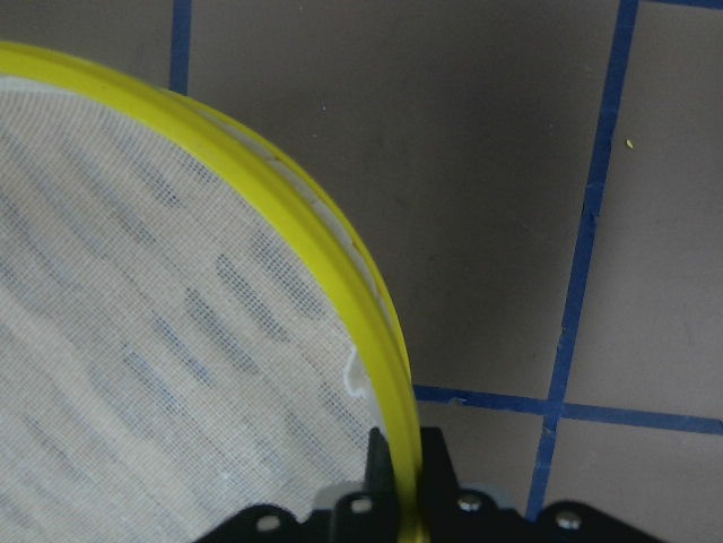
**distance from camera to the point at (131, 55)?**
0.292 m.

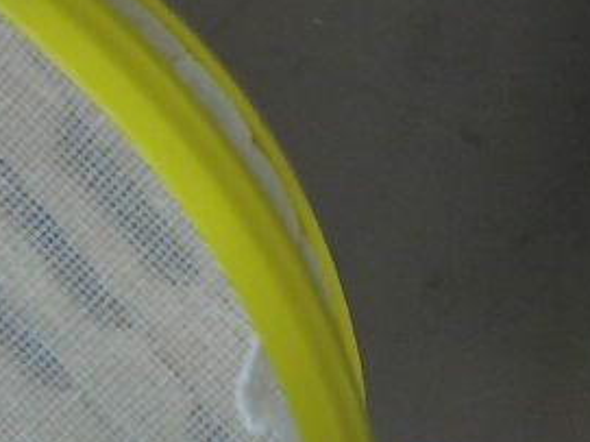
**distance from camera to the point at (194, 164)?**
0.129 m.

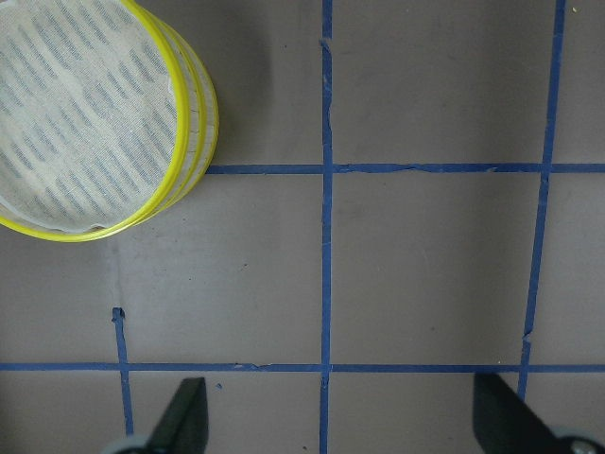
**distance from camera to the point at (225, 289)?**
0.510 m.

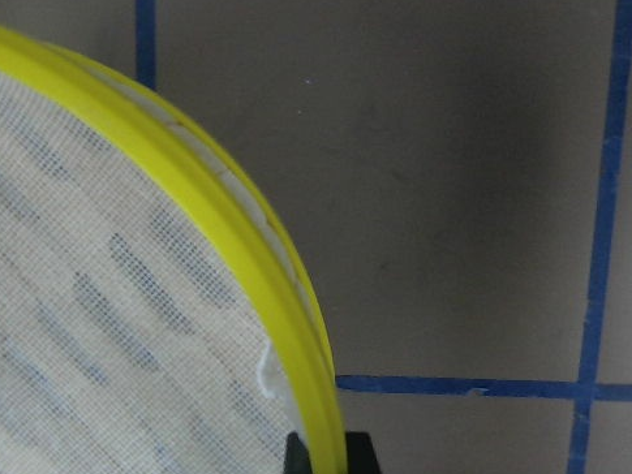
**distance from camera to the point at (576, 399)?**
0.339 m.

